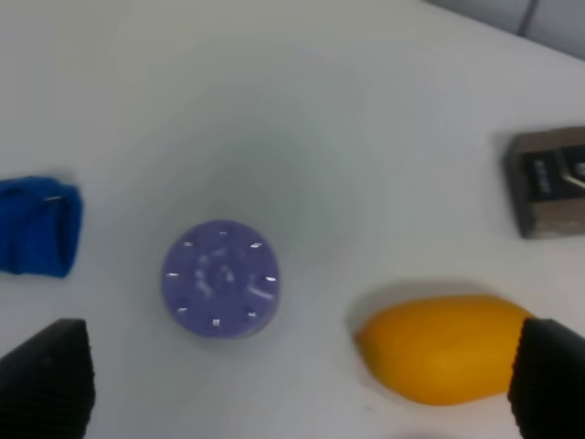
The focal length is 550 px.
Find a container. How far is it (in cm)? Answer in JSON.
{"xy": [221, 277], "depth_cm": 34.3}
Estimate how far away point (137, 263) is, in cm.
40.2
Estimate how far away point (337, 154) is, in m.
0.423
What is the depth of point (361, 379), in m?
0.366
